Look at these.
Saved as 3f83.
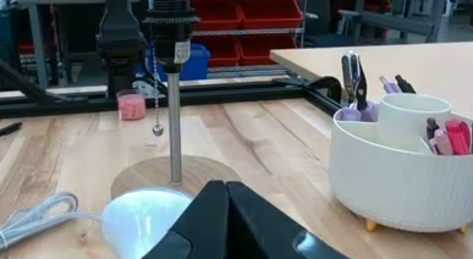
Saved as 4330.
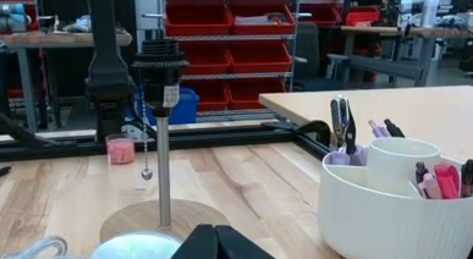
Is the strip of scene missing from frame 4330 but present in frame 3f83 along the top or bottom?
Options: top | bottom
bottom
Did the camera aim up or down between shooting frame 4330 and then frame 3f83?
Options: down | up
down
